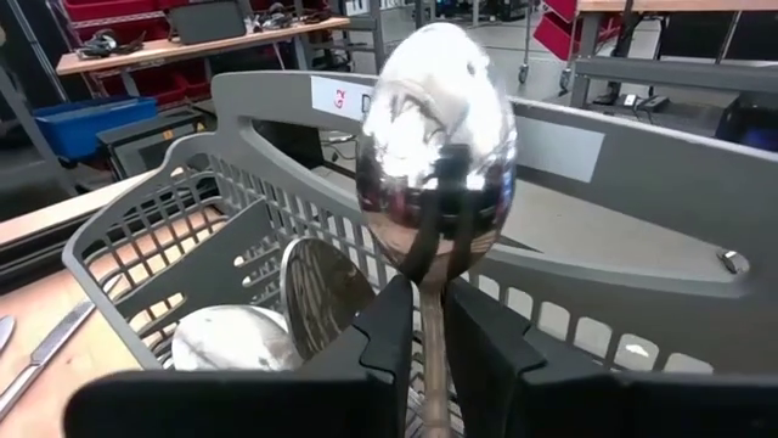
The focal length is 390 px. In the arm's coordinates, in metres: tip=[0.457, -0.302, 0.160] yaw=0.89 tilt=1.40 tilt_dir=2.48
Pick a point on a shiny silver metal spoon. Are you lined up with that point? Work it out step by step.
Shiny silver metal spoon: at (435, 152)
Going straight down, the gripper lands at: (428, 287)
Gap right in the image ~ 0.005 m
Gap up in the image ~ -0.006 m (measured parallel to the ground, though from here the point appears above the landing spot)
Image right, in the arm's axes = (cos(yaw), sin(yaw)) = (cos(0.89), sin(0.89)) = (0.629, 0.777)
Image up, in the arm's axes = (-sin(yaw), cos(yaw)) = (-0.777, 0.629)
Move = gap right * image right + gap up * image up = 0.005 * (0.629, 0.777) + (-0.006) * (-0.777, 0.629) = (0.008, 0.000) m
New position = tip + move = (0.457, -0.302) + (0.008, 0.000) = (0.465, -0.302) m
Length of the move = sqrt(0.008**2 + 0.000**2) = 0.008 m
Lined up (within 0.02 m)? 0.008 < 0.02, so yes
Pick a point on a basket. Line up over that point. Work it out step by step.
Basket: at (231, 200)
Going straight down, the gripper lands at: (428, 287)
Gap right in the image ~ -0.116 m
Gap up in the image ~ 0.135 m
Image right, in the arm's axes = (cos(yaw), sin(yaw)) = (cos(0.89), sin(0.89)) = (0.629, 0.777)
Image up, in the arm's axes = (-sin(yaw), cos(yaw)) = (-0.777, 0.629)
Move = gap right * image right + gap up * image up = -0.116 * (0.629, 0.777) + 0.135 * (-0.777, 0.629) = (-0.178, -0.005) m
New position = tip + move = (0.457, -0.302) + (-0.178, -0.005) = (0.279, -0.307) m
Length of the move = sqrt((-0.178)**2 + (-0.005)**2) = 0.178 m
Lined up to begin with (within 0.02 m)? 0.178 >= 0.02, so no
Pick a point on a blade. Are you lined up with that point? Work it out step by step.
Blade: at (77, 315)
Going straight down, the gripper lands at: (428, 287)
Gap right in the image ~ -0.310 m
Gap up in the image ~ 0.170 m (measured parallel to the ground, though from here the point appears below the landing spot)
Image right, in the arm's axes = (cos(yaw), sin(yaw)) = (cos(0.89), sin(0.89)) = (0.629, 0.777)
Image up, in the arm's axes = (-sin(yaw), cos(yaw)) = (-0.777, 0.629)
Move = gap right * image right + gap up * image up = -0.310 * (0.629, 0.777) + 0.170 * (-0.777, 0.629) = (-0.327, -0.134) m
New position = tip + move = (0.457, -0.302) + (-0.327, -0.134) = (0.130, -0.436) m
Length of the move = sqrt((-0.327)**2 + (-0.134)**2) = 0.353 m
Lined up (within 0.02 m)? 0.353 >= 0.02, so no
